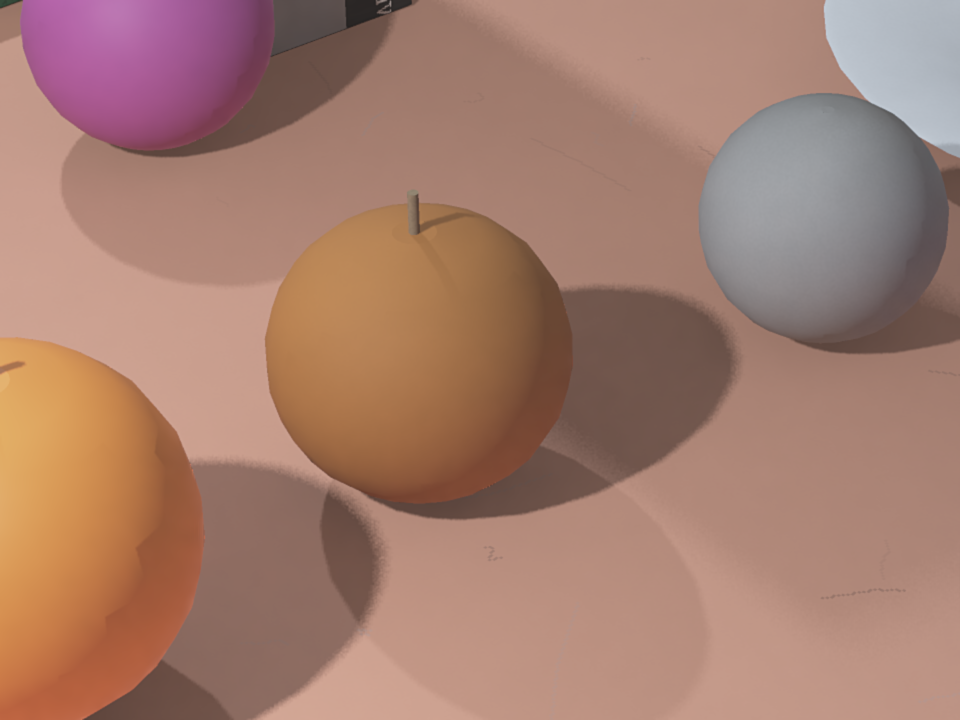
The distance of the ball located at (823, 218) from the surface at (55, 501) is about 21 cm.
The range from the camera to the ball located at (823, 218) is 76 cm.
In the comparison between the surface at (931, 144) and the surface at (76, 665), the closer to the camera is the surface at (76, 665).
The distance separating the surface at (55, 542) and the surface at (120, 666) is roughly 3 cm.
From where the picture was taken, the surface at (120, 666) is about 65 cm away.
